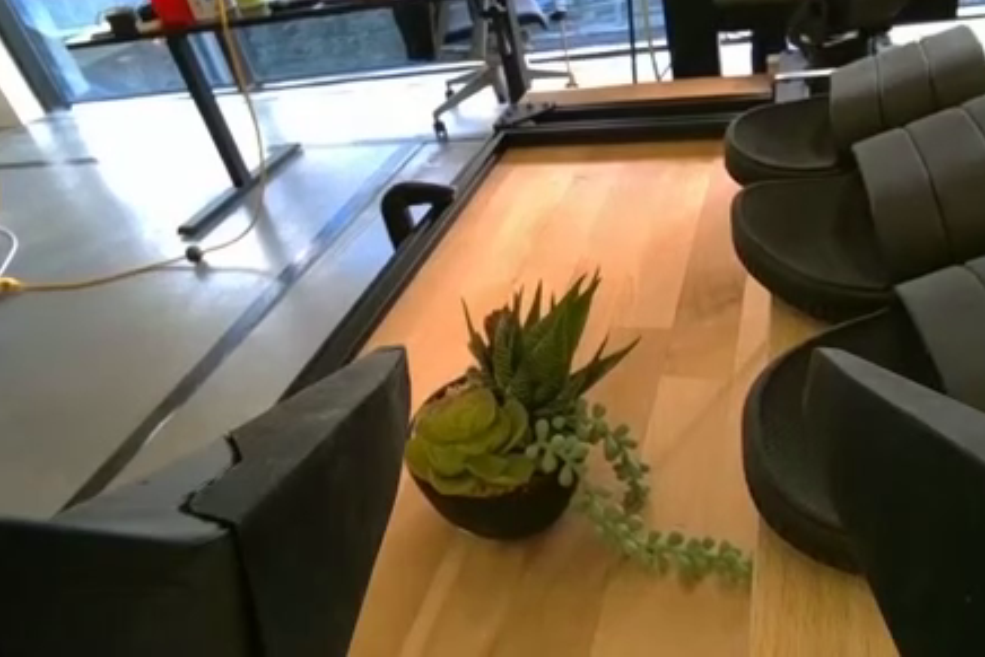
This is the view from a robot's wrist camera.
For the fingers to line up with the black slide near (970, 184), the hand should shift 0.14m to the right.
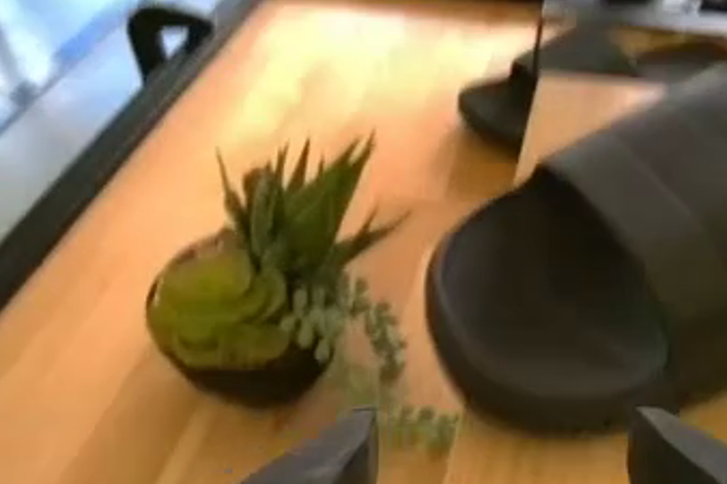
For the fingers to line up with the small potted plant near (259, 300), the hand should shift 0.10m to the left.
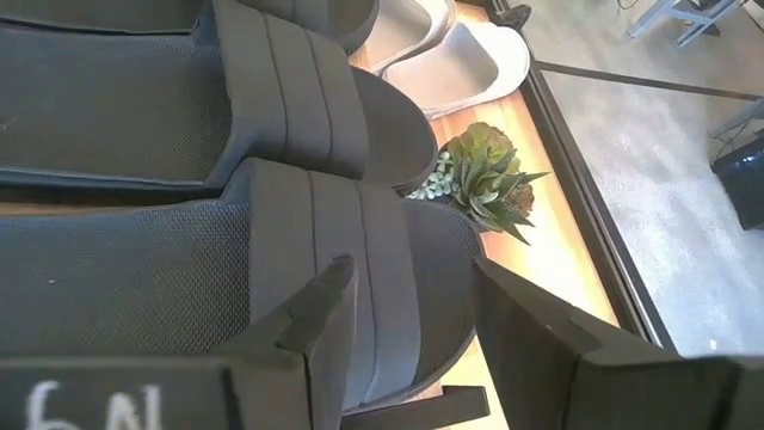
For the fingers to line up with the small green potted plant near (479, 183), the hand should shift 0.07m to the right.
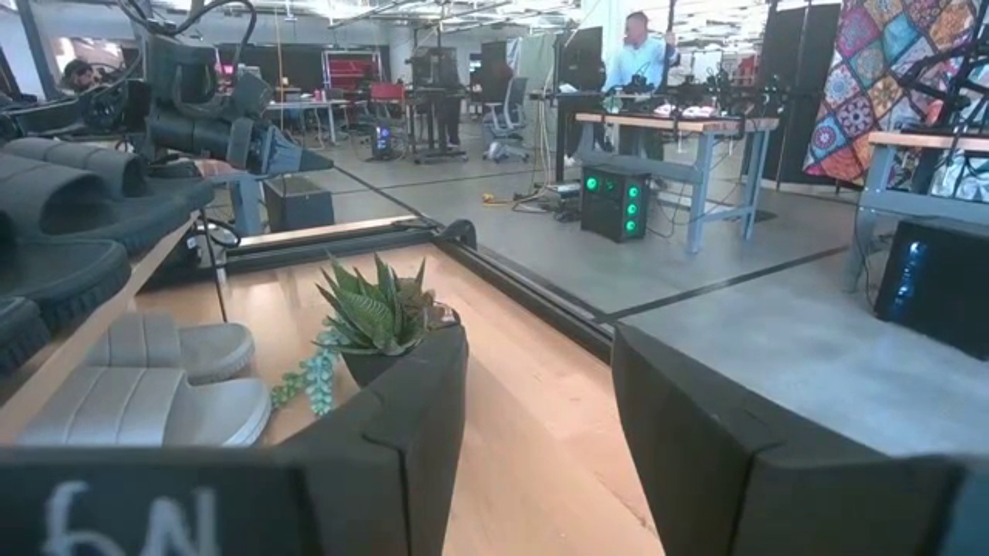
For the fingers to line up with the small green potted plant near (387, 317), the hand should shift 0.09m to the left.
